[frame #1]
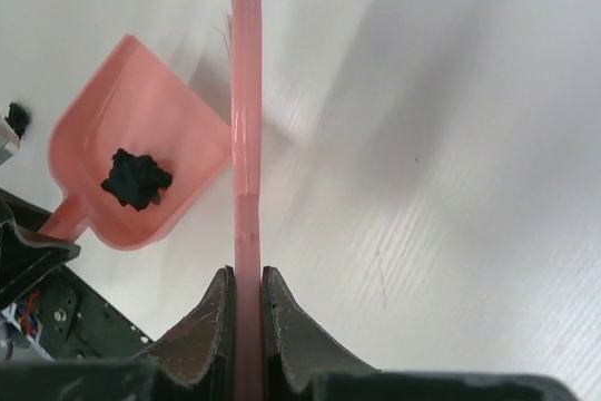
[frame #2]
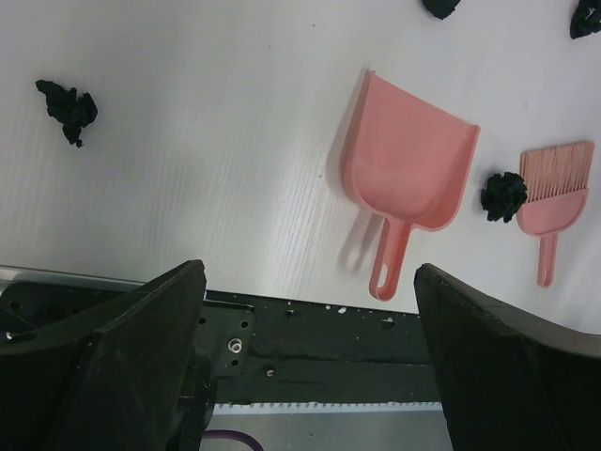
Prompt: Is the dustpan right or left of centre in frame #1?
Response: left

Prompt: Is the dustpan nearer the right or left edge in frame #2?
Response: right

